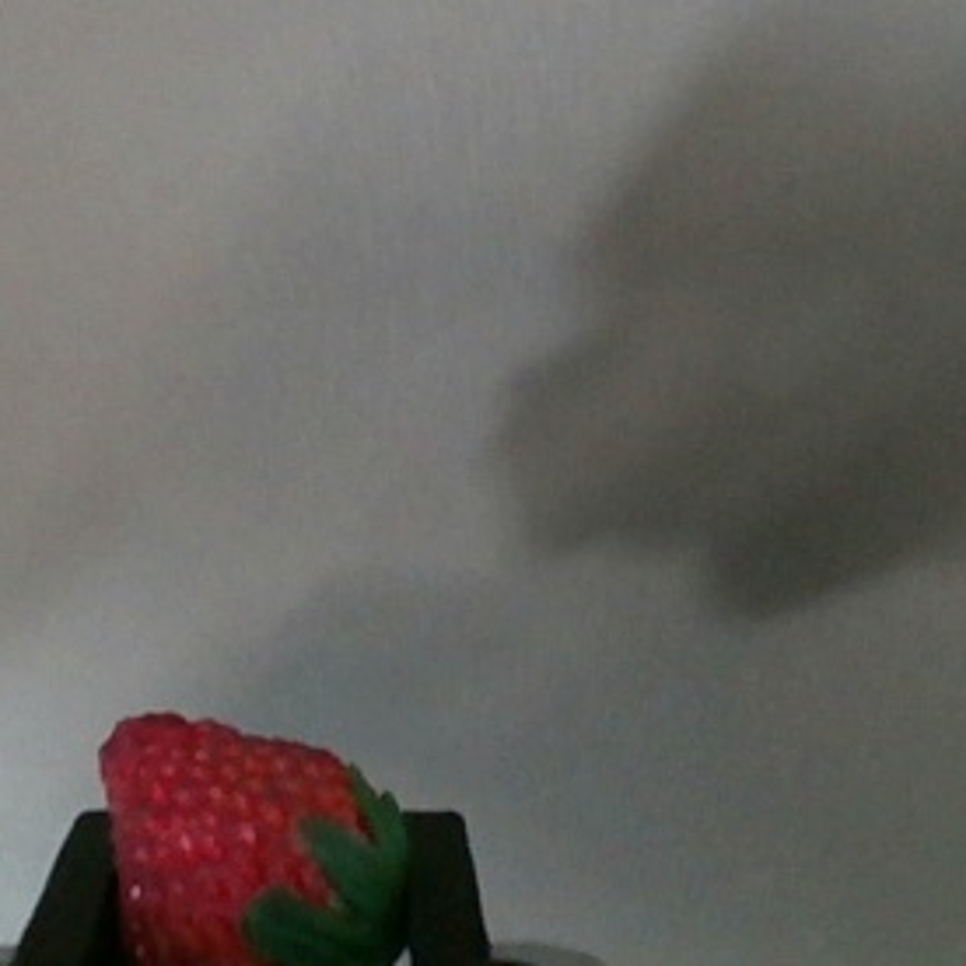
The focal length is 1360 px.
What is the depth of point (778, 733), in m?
0.194
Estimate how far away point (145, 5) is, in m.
0.185
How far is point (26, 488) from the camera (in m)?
0.232
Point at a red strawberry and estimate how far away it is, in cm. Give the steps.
Pixel: (257, 848)
Endpoints: (120, 883), (404, 883)
Size in the image = 404 - 120 = 284 px
Actual size ≈ 2.9 cm
Depth = focal length · actual size / size in the image = 1360 · 2.9 / 284 = 13.9 cm
